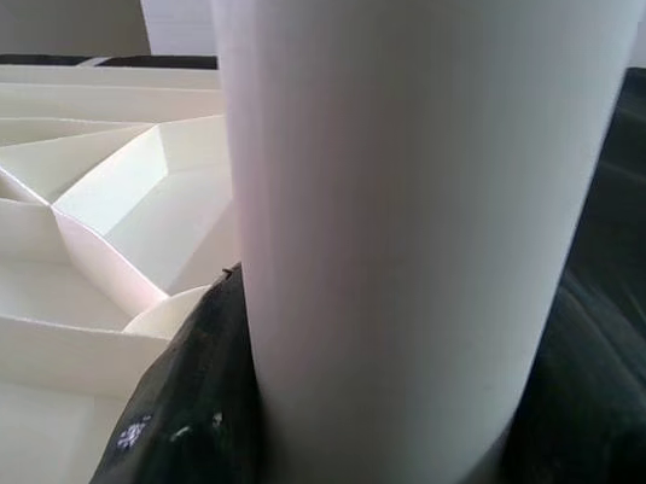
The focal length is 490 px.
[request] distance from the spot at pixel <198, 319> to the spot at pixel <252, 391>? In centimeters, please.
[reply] 1.2 cm.
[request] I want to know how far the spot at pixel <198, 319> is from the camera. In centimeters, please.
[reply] 6.7 cm.
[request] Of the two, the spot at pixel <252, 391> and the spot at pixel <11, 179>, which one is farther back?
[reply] The spot at pixel <11, 179>.
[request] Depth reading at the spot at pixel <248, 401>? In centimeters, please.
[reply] 6.3 cm.
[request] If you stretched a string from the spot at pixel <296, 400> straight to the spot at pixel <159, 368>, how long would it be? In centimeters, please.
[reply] 1.7 cm.
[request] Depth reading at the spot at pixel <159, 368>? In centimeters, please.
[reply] 6.2 cm.
